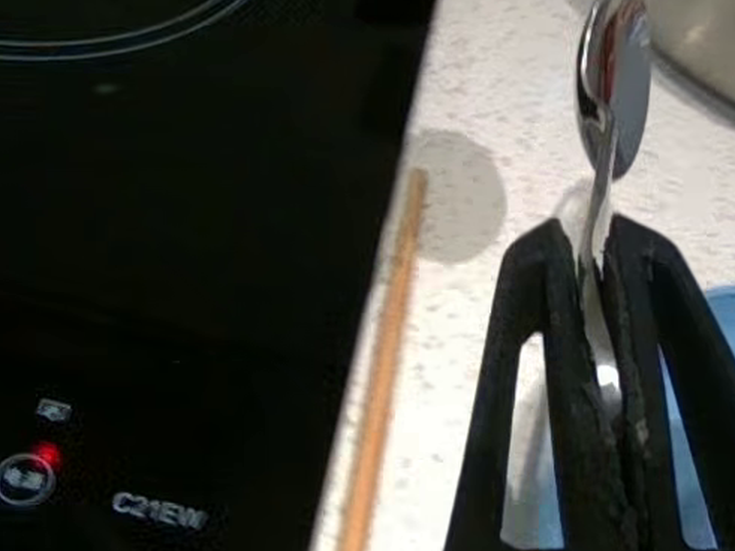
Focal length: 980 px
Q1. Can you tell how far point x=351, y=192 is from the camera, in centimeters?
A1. Relative to the camera, point x=351, y=192 sits at a depth of 32.6 cm.

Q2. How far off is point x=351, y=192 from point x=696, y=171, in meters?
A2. Measured in 3D, the distance from point x=696, y=171 to point x=351, y=192 is 0.151 m.

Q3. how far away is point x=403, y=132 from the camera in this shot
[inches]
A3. The distance from the camera to point x=403, y=132 is 13.7 in.

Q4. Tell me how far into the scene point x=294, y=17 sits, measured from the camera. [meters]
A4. Point x=294, y=17 lies at roughly 0.366 m from the camera.

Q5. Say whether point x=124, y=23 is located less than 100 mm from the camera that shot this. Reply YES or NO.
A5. NO

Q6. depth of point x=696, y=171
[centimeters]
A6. The range from the camera to point x=696, y=171 is 38.3 cm.

